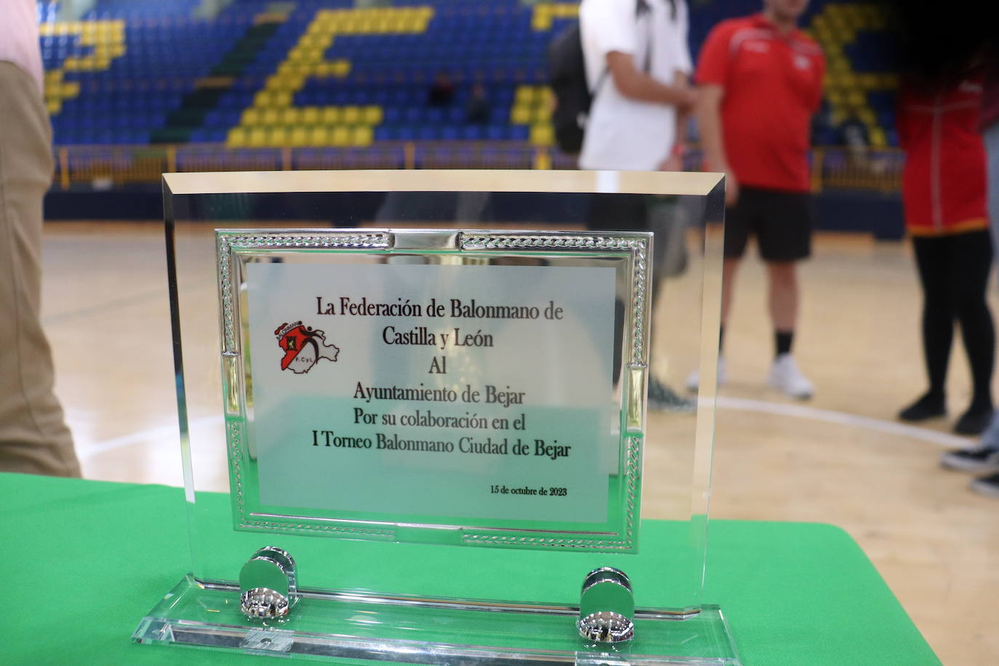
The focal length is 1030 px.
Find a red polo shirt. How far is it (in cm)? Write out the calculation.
Position in the image: (765, 98)
Edge pixels: (749, 16), (781, 187)
Apparent size = √((781 - 749)² + (187 - 16)²) = 174 px
Physical size ≈ 67.6 cm
Depth = focal length × physical size / apparent size = 1030 × 67.6 / 174 = 400.2 cm
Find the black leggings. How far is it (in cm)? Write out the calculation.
Position in the image: (959, 305)
Edge pixels: (949, 237), (973, 404)
Apparent size = √((973 - 949)² + (404 - 237)²) = 169 px
Physical size ≈ 60.1 cm
Depth = focal length × physical size / apparent size = 1030 × 60.1 / 169 = 366.3 cm
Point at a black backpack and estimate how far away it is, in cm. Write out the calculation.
Position in the image: (569, 89)
Edge pixels: (568, 28), (571, 153)
Apparent size = √((571 - 568)² + (153 - 28)²) = 125 px
Physical size ≈ 42.9 cm
Depth = focal length × physical size / apparent size = 1030 × 42.9 / 125 = 353.5 cm
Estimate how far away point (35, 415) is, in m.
2.159
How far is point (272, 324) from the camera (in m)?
1.682
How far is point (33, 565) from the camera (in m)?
1.783
